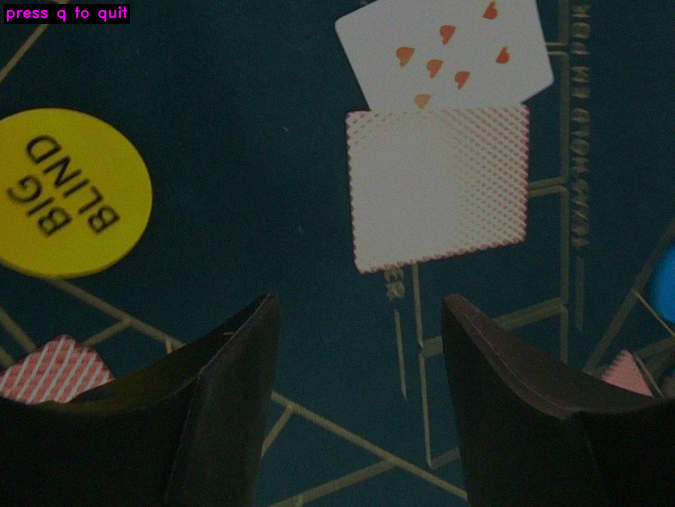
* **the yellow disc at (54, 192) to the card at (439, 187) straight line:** 0.140 meters.
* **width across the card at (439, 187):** 0.063 meters.
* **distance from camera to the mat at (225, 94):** 0.167 meters.
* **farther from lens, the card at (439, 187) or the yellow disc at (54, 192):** The card.
